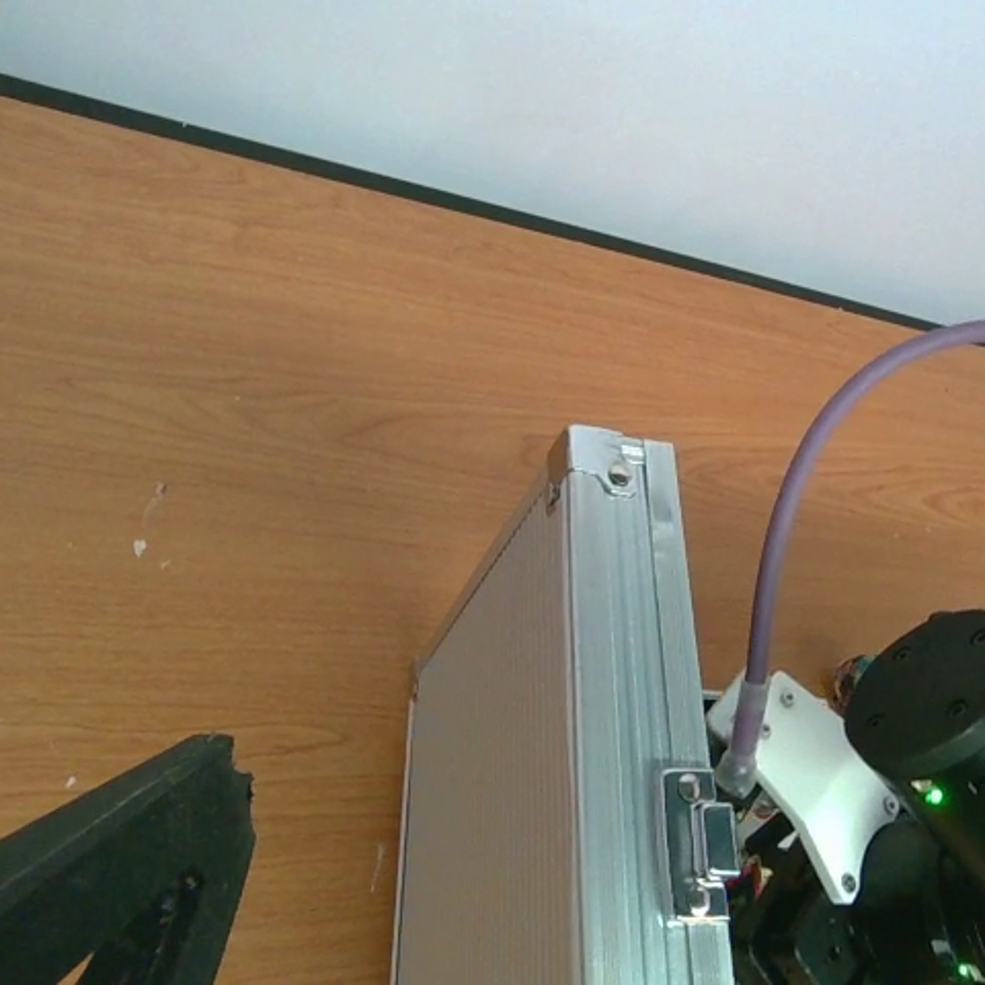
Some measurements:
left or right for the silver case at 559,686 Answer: The answer is left.
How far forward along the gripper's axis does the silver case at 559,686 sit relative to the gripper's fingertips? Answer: Approximately 7.7 centimetres.
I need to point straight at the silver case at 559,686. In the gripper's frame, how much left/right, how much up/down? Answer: The gripper should go 1.5 centimetres to the left and 4.6 centimetres down.
